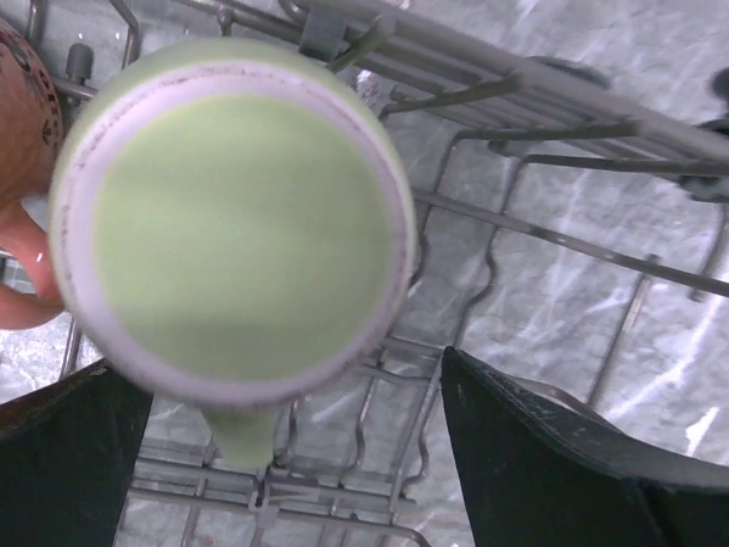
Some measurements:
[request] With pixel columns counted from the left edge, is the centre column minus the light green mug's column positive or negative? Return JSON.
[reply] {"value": "positive"}
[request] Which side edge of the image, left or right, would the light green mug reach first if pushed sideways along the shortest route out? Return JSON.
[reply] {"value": "left"}
